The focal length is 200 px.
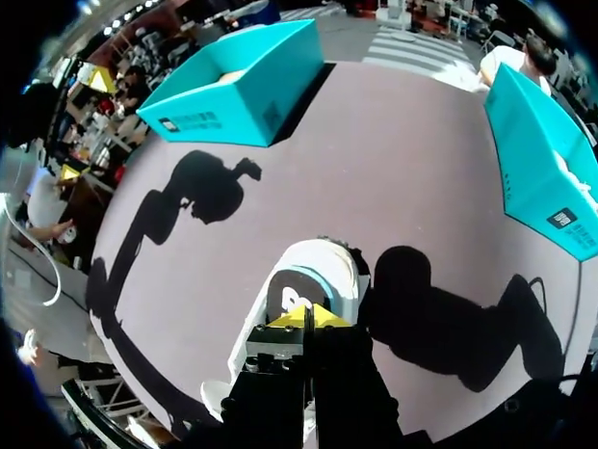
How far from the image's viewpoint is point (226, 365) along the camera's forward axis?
22.5cm

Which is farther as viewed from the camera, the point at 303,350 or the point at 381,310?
the point at 381,310

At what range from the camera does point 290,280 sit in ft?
0.450

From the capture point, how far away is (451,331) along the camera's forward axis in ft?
0.566

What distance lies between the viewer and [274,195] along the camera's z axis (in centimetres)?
29.4

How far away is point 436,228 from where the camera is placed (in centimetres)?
22.0

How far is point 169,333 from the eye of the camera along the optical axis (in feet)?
0.861

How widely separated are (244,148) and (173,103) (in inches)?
6.75

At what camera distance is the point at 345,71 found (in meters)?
0.369

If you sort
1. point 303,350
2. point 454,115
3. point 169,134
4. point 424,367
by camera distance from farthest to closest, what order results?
point 169,134
point 454,115
point 424,367
point 303,350

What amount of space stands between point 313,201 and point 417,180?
0.502 ft

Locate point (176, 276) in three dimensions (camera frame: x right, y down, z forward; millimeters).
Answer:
(-211, 86, 294)

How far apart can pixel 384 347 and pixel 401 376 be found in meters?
0.050

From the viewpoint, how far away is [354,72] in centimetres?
36.2

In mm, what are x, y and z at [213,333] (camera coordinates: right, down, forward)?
(-127, 157, 246)

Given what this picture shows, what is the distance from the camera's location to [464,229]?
20.8 centimetres

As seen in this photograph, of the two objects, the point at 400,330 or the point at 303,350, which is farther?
the point at 400,330

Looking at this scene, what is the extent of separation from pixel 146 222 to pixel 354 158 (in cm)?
44.2

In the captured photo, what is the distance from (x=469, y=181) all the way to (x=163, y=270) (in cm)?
53.9

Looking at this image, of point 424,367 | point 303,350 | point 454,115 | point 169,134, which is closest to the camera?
point 303,350

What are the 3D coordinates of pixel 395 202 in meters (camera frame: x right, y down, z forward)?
(0.127, -0.030, 0.246)

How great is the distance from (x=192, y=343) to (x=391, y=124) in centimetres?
48.4

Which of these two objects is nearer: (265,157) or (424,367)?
(424,367)
